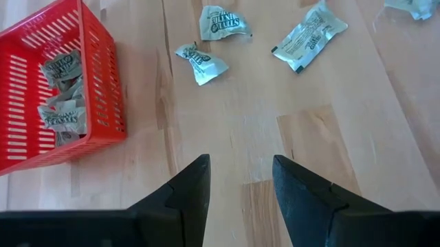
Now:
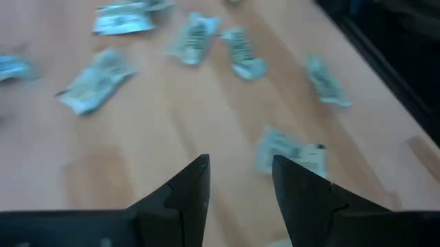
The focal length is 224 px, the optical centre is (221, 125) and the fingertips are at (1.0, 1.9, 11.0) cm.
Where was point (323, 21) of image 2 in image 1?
out of view
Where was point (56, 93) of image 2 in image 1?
[270, 49]
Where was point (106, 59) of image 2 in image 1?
[316, 15]
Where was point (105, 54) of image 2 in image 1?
[315, 10]
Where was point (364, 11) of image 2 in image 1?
out of view
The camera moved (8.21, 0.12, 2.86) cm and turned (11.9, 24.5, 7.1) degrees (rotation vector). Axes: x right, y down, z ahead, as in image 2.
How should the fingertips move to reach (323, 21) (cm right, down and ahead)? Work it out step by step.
In image 1: out of view, so can't triangulate
Depth by eye: about 22.6 cm
Right of the camera: about 10.4 cm
Down from the camera: about -10.7 cm
From the fingertips = (right, down, depth) - fingertips = (10.4, -10.7, 22.6) - (1.0, 1.9, 11.0) = (9.4, -12.6, 11.6) cm
Between the fingers? no
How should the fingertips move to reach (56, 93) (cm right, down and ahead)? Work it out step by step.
In image 1: (270, 49)
Lens distortion: small
With the camera's turn undone = (270, 49) rotated by (-11.9, -24.5, -7.1) degrees = (166, 99)
Parallax in x = 166 - 56 = 110 px
Pixels from centre = 166 - 221 = -55 px
Depth = (focal length * move right - pixels from centre * move ahead) / parallax = (224 * 8.21 - (-55) * 2.86) / 110 = (1839.04 - (-157.3)) / 110 = 1996.34 / 110 = 18.1 cm
Right of the camera: about -13.5 cm
Down from the camera: about -2.6 cm
From the fingertips = (right, down, depth) - fingertips = (-13.5, -2.6, 18.1) - (1.0, 1.9, 11.0) = (-14.5, -4.5, 7.1) cm
Between the fingers? no
